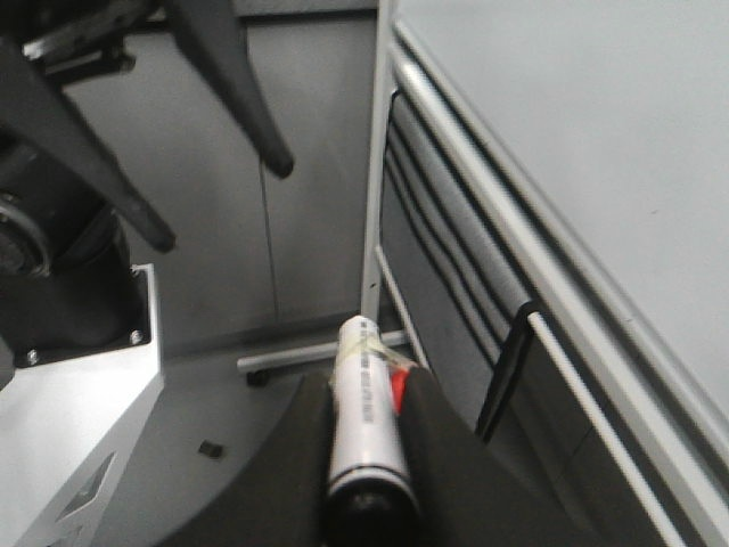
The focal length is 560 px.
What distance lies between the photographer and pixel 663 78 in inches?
12.24

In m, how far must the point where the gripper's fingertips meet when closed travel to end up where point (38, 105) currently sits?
0.13

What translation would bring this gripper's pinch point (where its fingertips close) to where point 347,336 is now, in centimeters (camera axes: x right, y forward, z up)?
(-0.6, 1.5, 1.4)

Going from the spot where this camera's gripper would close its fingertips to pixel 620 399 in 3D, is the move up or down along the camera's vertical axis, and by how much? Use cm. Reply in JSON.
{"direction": "down", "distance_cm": 6.0}

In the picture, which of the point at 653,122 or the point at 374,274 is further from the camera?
the point at 374,274

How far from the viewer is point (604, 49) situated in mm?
354

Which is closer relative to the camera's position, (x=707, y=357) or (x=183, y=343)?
(x=707, y=357)

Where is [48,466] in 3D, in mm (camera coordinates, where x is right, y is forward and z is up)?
(-223, 391, -142)

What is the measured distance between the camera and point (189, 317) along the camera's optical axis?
117.0 centimetres

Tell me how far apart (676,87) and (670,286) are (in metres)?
0.11

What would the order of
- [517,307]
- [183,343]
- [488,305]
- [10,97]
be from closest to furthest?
1. [10,97]
2. [517,307]
3. [488,305]
4. [183,343]

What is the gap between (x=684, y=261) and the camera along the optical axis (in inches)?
12.32

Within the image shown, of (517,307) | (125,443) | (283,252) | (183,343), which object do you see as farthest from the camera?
(183,343)

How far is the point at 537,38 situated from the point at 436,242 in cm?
29.5

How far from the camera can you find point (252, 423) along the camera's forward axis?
1.19m

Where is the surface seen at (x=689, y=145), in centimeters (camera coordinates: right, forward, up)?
(17.1, 29.9, 6.2)

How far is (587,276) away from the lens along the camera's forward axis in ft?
1.29

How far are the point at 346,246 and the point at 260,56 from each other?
41.0 centimetres

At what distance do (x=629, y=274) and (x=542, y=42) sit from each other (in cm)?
18.4

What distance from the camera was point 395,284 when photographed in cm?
91.5

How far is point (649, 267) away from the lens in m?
0.34

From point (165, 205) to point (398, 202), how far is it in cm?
40.3

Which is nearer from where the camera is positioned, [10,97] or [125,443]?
[10,97]

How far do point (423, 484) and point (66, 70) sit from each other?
0.20 m

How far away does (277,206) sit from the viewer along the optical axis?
3.250 ft

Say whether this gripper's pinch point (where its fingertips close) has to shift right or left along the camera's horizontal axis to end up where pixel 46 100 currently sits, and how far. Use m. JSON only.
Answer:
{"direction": "left", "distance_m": 0.091}

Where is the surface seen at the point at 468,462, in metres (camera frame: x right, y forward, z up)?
(0.014, 0.080, -0.029)
